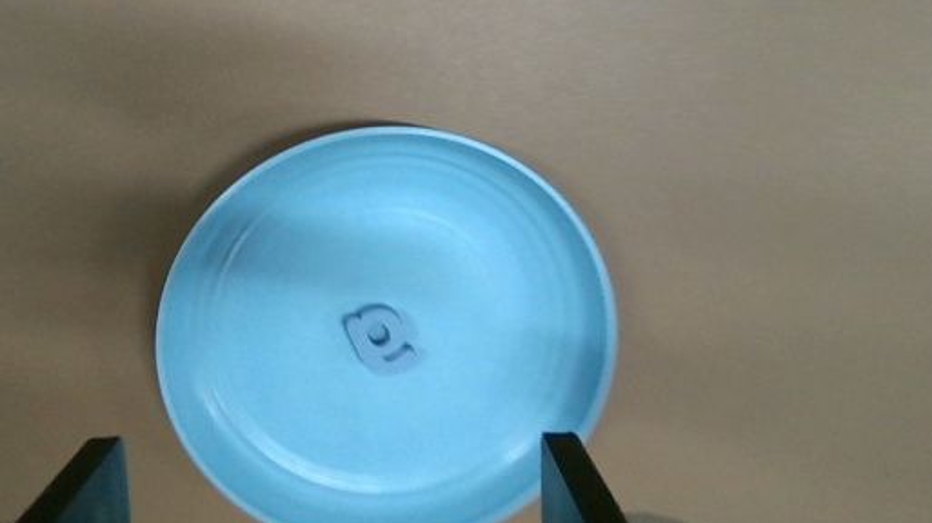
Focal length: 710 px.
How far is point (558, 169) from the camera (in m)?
0.314
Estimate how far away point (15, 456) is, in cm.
32.8
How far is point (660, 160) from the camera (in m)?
0.316
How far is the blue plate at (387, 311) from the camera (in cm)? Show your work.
Real size ≈ 19.5 cm
Edges: (240, 505), (527, 170)
Size in pixels = √((527 − 240)² + (505 − 170)²) = 441 px
Distance = focal length × real size / size in pixels = 710 × 19.5 / 441 = 31.4 cm
